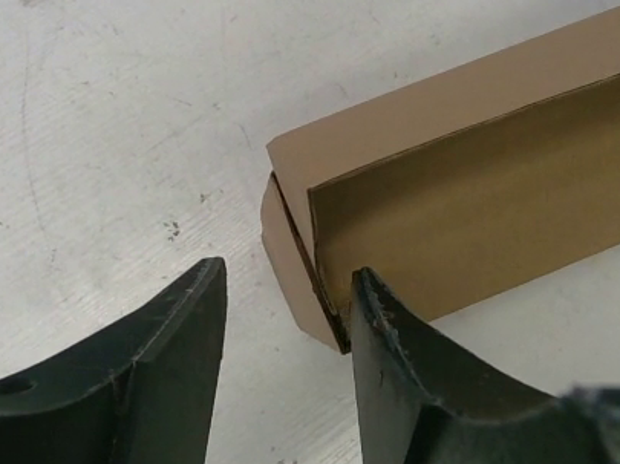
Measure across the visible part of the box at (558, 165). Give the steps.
Real size ≈ 7.2 cm
Edge pixels: (513, 46), (592, 254)
Apparent size = sqrt((592 - 513)^2 + (254 - 46)^2) = 222 px
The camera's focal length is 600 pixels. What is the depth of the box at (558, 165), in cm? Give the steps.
Depth = focal length * real size / apparent size = 600 * 7.2 / 222 = 19.5 cm
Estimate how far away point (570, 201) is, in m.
0.195
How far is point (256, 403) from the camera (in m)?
0.346
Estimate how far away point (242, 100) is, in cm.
37.8
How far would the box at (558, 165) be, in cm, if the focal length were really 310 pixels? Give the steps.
Depth = focal length * real size / apparent size = 310 * 7.2 / 222 = 10.1 cm
